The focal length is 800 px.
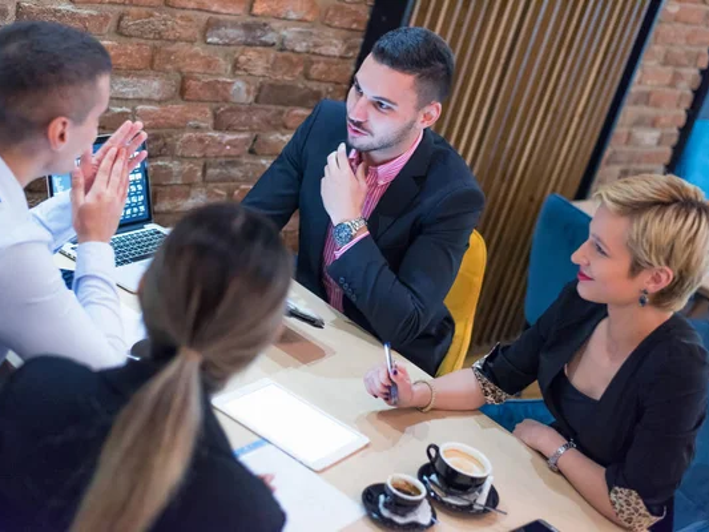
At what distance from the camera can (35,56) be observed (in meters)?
1.24

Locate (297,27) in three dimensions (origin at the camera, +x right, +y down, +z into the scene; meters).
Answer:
(-0.17, -0.72, 2.43)

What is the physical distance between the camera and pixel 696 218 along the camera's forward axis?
1574 mm

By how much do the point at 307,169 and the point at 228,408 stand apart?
2.78 feet

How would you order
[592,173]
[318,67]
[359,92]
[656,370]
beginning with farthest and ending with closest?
[592,173], [318,67], [359,92], [656,370]

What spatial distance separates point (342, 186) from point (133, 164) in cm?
52

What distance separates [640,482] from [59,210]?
125 centimetres

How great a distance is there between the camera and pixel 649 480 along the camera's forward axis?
1.48 metres

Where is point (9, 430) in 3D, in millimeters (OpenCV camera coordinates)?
(-421, 201, 975)

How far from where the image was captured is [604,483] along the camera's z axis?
153cm

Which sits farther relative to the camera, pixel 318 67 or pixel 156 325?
pixel 318 67

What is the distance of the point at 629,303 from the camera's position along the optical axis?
5.42ft

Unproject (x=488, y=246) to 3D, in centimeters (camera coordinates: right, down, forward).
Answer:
(56, -8, 336)

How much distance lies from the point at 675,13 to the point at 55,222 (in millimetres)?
2975

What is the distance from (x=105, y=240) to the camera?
1.47m

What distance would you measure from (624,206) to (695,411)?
0.42m

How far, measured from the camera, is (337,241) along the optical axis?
1.91 m

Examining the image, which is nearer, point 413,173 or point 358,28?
point 413,173

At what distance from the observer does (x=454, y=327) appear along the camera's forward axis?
2185mm

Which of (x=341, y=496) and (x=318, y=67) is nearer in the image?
(x=341, y=496)

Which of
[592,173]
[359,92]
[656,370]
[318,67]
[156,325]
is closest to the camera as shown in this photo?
[156,325]

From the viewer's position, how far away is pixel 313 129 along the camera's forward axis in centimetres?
216

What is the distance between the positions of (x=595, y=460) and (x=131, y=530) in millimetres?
1101
